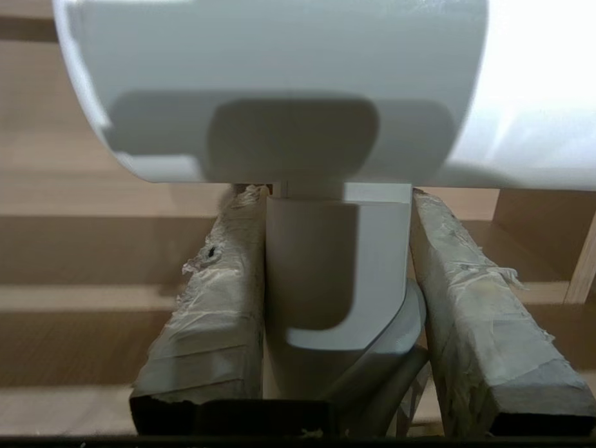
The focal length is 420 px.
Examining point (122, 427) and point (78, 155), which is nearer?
point (122, 427)

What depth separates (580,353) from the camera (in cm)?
27.1

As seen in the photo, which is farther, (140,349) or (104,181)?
(104,181)

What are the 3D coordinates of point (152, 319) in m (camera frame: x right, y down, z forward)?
(-0.104, 0.068, 0.299)

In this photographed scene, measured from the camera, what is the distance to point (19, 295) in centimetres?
30.2

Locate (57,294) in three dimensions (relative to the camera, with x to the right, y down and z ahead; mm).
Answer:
(-174, 51, 304)

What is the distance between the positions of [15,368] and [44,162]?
183 mm

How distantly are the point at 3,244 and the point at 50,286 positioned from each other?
0.077 m

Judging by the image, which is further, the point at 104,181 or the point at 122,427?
the point at 104,181

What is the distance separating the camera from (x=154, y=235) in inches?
14.60

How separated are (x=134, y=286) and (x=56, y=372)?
7.6cm

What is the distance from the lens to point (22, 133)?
1.151 feet

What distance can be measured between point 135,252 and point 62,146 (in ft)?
0.368

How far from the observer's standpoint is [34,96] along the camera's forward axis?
1.118ft

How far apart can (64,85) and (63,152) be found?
0.056 m

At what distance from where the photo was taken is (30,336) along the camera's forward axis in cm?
27.9

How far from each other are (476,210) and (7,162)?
440mm

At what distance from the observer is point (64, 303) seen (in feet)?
0.995

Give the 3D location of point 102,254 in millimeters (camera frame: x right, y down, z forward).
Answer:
(-159, 24, 343)

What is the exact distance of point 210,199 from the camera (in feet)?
1.306

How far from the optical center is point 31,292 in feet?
0.992
